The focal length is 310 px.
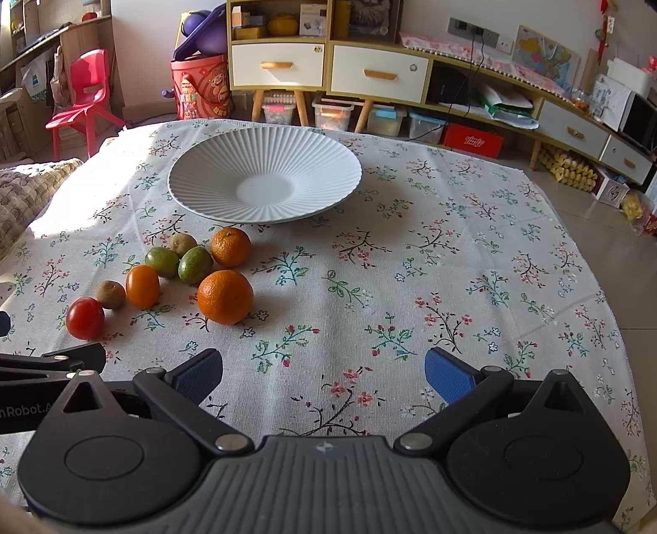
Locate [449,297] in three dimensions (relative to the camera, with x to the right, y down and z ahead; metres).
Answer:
(0.110, 0.027, 0.269)

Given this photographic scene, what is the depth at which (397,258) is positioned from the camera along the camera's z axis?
29.5 cm

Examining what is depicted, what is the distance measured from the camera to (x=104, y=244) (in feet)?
0.91

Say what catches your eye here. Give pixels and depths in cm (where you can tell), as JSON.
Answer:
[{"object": "tiled floor", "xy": [612, 244]}, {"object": "larger orange", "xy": [225, 297], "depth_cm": 21.3}, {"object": "tomato", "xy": [85, 318], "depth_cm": 19.1}, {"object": "plate", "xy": [265, 160], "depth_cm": 37.6}]

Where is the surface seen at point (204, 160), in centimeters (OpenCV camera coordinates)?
(-14.9, -13.0, 34.2)

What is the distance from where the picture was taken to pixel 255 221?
0.827 ft

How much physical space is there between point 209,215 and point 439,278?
217mm

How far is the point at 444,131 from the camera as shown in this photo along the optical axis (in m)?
1.22

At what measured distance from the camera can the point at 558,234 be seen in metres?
0.37

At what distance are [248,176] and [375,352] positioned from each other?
0.26 meters

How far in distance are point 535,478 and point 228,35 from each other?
1.34 meters

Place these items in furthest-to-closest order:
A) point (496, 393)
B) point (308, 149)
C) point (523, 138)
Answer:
point (523, 138) → point (308, 149) → point (496, 393)

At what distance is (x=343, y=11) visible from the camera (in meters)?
0.94

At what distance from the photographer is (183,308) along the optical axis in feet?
0.79

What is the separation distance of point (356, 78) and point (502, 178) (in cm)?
83.9

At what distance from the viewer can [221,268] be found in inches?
10.59

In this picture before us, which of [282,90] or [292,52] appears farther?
[282,90]

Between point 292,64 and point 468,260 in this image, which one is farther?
point 292,64
